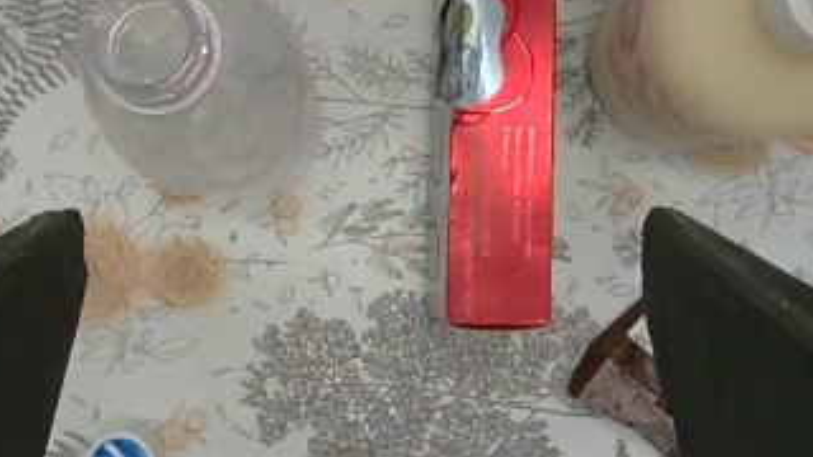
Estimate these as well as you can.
Operator: Teleop check — nudging the hand 9 centimetres forward, would it still be short of the lotion pump bottle at (776, 19)? (Y/N)
Robot: Y
